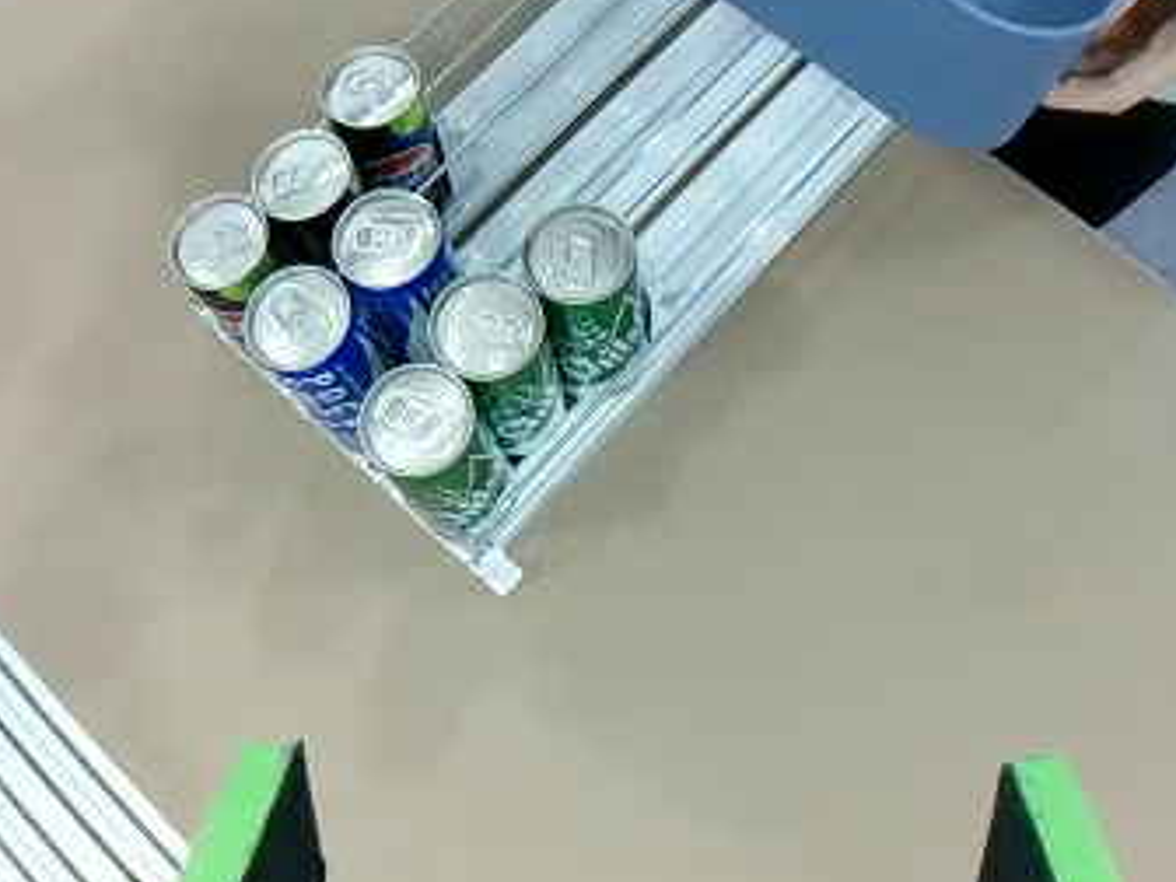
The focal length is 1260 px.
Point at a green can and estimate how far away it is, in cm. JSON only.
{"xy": [582, 257], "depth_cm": 55.9}
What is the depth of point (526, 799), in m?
0.624
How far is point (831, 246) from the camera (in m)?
0.703
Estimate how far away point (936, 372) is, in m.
0.677
